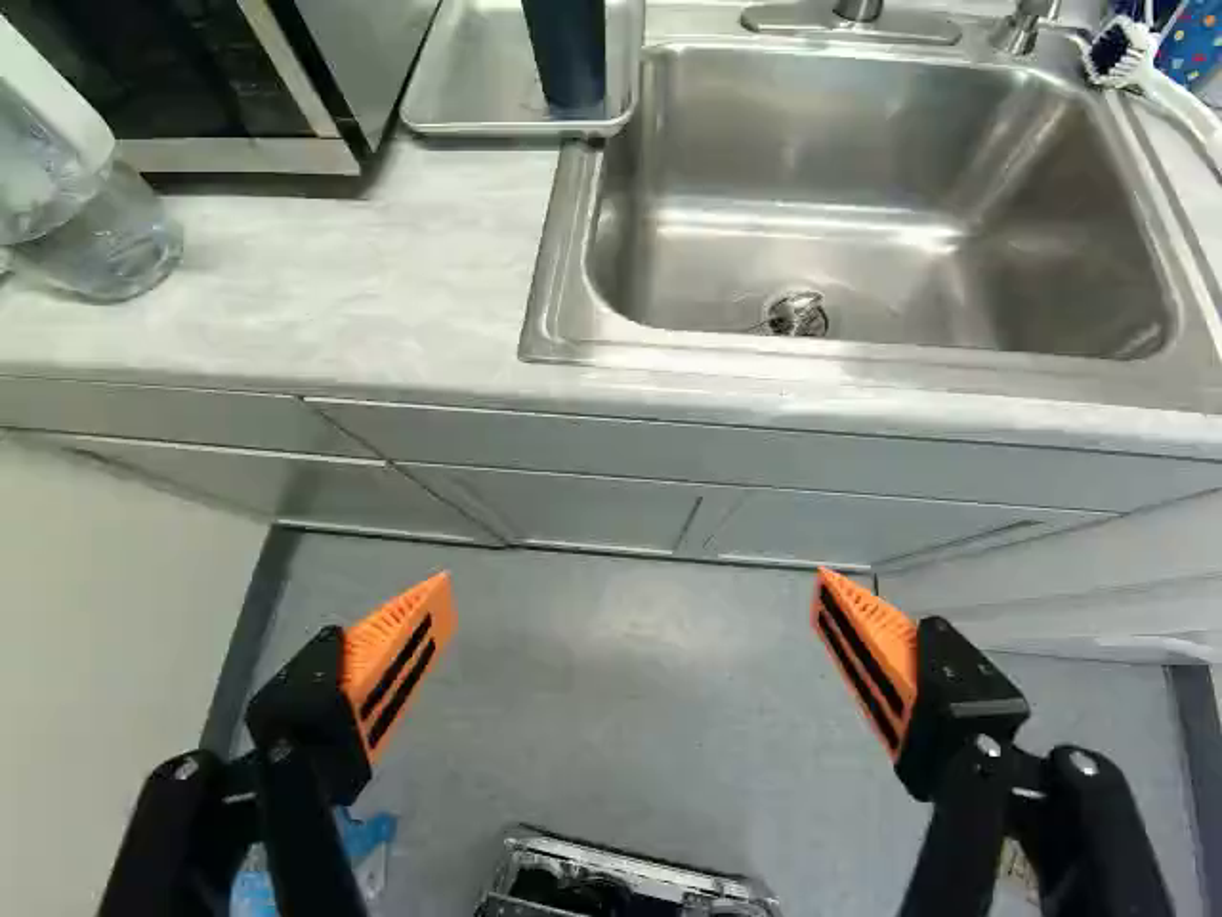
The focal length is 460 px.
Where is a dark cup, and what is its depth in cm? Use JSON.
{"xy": [568, 44], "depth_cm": 42.8}
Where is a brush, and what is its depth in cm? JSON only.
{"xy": [1119, 52], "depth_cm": 45.5}
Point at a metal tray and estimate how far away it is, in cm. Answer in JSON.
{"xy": [449, 86], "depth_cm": 48.0}
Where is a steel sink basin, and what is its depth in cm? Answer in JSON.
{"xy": [823, 170], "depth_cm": 63.4}
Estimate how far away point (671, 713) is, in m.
1.06
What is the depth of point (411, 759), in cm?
102.2
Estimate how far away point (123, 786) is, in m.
0.78
